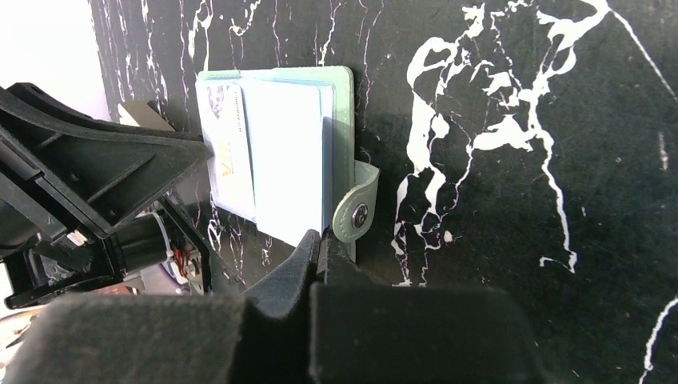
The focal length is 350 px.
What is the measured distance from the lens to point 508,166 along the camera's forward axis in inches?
4.50

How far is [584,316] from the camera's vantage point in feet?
0.354

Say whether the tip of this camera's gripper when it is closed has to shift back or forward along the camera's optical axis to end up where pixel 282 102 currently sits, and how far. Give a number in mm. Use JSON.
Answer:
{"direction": "forward", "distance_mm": 27}

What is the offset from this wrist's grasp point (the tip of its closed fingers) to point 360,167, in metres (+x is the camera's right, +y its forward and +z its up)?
(0.018, 0.011, 0.030)

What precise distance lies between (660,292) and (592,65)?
6.4 centimetres

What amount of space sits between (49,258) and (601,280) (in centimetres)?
42.1

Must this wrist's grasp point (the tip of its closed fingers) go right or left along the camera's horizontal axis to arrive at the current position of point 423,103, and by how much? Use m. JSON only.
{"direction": "right", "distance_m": 0.040}

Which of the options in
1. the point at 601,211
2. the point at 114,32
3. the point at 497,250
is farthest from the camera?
the point at 114,32

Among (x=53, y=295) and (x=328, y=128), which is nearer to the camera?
(x=328, y=128)

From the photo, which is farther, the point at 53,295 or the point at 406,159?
the point at 53,295

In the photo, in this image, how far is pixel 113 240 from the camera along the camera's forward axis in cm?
37.2

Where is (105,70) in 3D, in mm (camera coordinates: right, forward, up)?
(-345, 505, 184)

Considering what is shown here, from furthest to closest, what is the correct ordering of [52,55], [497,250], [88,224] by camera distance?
[52,55]
[88,224]
[497,250]

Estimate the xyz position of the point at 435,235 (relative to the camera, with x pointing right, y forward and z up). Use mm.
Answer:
(39, 142, -16)

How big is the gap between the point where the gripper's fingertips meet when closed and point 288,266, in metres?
0.051

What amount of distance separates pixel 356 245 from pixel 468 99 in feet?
0.301

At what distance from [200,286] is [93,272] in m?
0.104

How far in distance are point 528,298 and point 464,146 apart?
0.188 ft

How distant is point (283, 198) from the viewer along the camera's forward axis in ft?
0.652

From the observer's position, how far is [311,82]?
0.167m

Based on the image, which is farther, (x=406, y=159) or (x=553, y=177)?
(x=406, y=159)

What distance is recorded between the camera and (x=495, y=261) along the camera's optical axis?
126mm

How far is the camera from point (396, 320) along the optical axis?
3.2 centimetres

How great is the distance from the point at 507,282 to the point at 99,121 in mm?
266

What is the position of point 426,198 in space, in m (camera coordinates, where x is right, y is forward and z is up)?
(0.035, 0.142, -0.001)

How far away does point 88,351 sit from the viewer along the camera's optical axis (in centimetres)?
3.0

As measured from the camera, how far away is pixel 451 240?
13.7 cm
